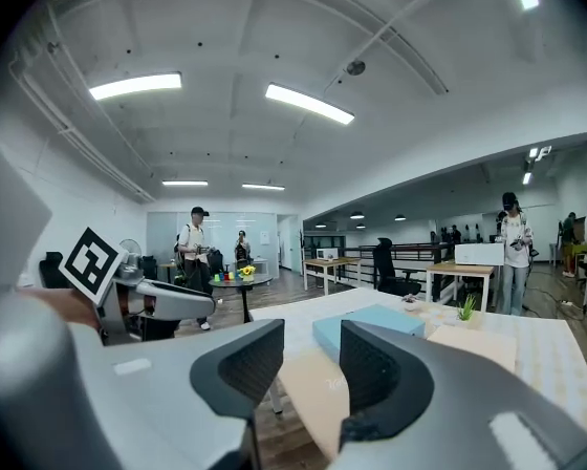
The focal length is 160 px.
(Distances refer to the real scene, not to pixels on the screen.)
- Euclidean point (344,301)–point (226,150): 4.60 m
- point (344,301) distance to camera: 0.84 m
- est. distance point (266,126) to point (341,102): 1.66 m
